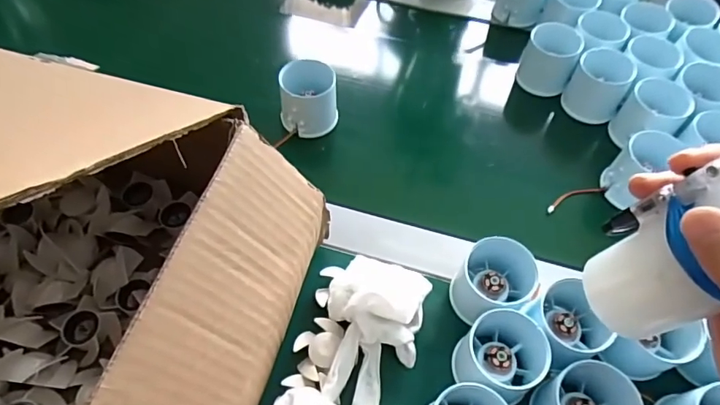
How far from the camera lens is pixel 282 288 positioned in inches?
12.36

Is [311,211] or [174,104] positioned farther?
[311,211]

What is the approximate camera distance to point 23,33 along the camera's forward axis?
42.18 inches

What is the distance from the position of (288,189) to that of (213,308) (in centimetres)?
9.4

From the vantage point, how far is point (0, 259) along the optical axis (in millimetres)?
349

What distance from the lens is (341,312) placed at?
1.093ft

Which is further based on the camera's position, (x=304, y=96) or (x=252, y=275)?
(x=304, y=96)

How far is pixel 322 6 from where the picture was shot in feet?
2.21

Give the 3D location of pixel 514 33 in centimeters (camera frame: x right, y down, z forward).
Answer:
(19.0, -20.7, 60.3)

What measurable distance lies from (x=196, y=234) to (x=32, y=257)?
0.16 m

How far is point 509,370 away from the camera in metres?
0.33

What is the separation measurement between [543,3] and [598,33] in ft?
0.29

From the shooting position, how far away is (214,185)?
0.28m

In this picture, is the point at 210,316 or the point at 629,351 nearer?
the point at 210,316

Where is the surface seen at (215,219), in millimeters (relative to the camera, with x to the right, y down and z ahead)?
(-83, 10, 281)

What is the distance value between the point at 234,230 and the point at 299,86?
0.21 m

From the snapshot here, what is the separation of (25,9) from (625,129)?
1.36m

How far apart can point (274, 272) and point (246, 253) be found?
2.5cm

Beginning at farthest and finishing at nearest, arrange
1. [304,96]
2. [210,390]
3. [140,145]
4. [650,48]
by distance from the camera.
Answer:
[650,48]
[304,96]
[210,390]
[140,145]

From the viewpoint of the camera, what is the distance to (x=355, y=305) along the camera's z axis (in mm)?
324

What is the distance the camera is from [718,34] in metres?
0.51

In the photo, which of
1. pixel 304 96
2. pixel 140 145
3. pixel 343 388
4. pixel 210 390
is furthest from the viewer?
pixel 304 96

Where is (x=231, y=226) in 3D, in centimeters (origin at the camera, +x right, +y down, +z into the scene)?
(-7.6, 1.4, 28.8)
